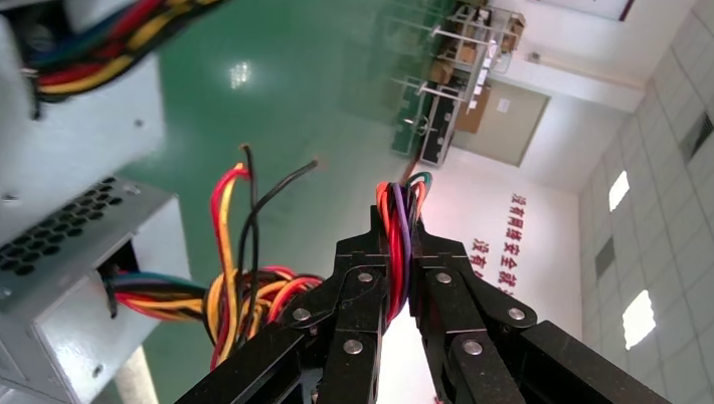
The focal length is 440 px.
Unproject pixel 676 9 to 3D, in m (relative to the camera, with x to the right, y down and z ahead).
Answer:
(3.595, -2.168, 4.900)

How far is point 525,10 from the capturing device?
5.298 meters

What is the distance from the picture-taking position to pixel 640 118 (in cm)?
528.5

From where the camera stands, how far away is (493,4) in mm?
5342

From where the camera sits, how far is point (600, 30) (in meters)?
5.227

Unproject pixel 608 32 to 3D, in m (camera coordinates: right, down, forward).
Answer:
(3.016, -2.027, 5.225)

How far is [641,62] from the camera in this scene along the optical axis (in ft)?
17.409

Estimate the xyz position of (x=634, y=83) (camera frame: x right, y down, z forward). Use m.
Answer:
(3.447, -1.469, 5.402)

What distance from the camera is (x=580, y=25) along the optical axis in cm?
525.3

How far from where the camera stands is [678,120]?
14.723 ft

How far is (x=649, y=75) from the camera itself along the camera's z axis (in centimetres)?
537.3

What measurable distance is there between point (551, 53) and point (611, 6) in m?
0.788

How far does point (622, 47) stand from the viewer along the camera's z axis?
5.266 meters
